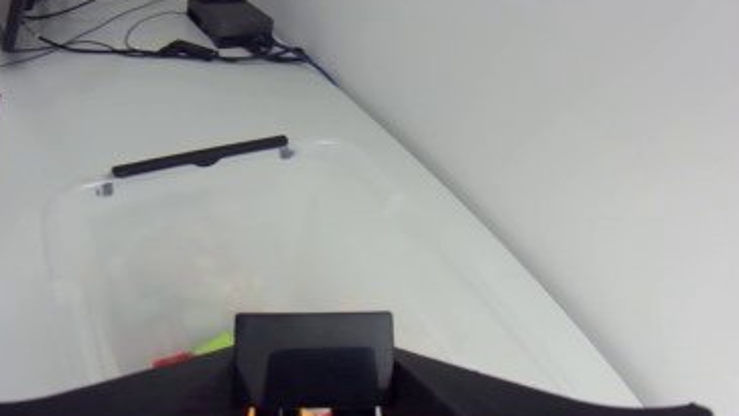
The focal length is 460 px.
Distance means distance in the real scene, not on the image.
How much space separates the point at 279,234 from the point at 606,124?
1.100ft

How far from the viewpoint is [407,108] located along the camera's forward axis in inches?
26.19

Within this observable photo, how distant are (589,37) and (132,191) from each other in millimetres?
426

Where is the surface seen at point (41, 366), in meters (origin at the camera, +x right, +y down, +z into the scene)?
(-0.259, 0.125, 0.285)

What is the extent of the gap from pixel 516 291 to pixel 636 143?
207 mm

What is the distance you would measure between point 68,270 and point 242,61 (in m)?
0.697

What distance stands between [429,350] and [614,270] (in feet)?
0.973

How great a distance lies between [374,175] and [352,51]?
534 millimetres

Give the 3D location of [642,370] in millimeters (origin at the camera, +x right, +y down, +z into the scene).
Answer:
(300, 168, 415)

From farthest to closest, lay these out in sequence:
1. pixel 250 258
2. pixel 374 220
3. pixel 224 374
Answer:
pixel 250 258 > pixel 374 220 > pixel 224 374

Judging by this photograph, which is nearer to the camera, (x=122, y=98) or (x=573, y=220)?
(x=573, y=220)

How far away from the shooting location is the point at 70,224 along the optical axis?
7.68 inches

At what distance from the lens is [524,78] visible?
19.13 inches

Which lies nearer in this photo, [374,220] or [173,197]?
[173,197]

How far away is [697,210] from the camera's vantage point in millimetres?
348

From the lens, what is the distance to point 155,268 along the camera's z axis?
0.849 ft

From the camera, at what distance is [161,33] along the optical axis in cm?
84.7

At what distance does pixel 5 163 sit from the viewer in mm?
448

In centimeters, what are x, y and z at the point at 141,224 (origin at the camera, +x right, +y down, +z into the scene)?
(-12.7, 0.8, 23.7)

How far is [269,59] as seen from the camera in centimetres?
81.4

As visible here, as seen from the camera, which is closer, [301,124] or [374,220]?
[374,220]

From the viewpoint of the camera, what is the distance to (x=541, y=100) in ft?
1.563

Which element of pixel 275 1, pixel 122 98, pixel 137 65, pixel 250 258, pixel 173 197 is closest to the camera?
pixel 173 197
